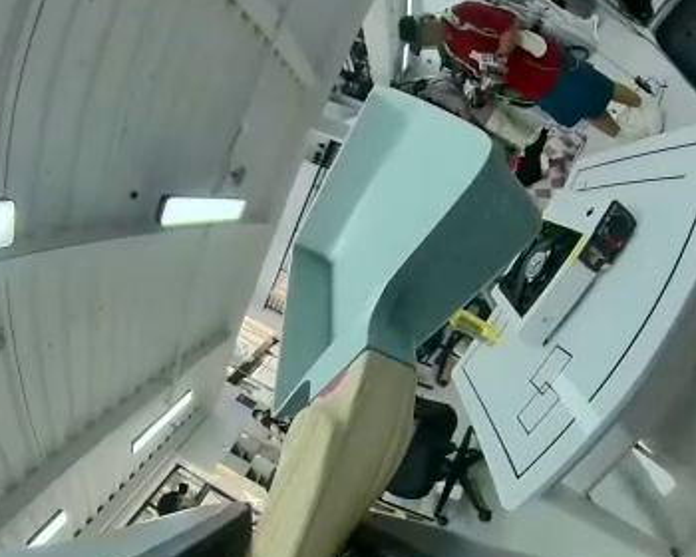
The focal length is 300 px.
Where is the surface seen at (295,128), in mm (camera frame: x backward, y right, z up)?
(-4172, -663, 2124)

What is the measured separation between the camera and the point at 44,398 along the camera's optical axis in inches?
56.54

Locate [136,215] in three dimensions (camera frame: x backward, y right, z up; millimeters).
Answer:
(-2021, -1587, 575)

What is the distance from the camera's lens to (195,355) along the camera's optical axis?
381.7 centimetres

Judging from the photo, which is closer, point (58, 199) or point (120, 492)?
point (58, 199)

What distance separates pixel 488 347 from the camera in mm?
894

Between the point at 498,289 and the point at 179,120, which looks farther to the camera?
the point at 179,120

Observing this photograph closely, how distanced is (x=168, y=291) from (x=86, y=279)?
1129 mm

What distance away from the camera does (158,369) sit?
310.5 centimetres

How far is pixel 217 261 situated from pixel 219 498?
399.3cm

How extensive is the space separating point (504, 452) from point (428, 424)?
105.0cm

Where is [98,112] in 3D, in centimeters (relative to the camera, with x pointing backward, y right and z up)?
(-138.4, -137.0, 109.4)

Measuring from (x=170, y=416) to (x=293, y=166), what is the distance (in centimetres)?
381.9

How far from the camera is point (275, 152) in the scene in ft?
13.06

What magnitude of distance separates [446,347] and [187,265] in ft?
9.21

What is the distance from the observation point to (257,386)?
4.64 m

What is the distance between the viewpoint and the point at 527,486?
1.386ft

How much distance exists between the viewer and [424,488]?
1313 millimetres

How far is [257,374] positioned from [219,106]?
12.989ft

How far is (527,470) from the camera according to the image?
450 millimetres

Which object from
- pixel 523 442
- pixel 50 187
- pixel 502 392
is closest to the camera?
pixel 523 442

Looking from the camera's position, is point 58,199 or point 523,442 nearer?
point 523,442

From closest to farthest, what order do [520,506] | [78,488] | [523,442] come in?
[520,506]
[523,442]
[78,488]
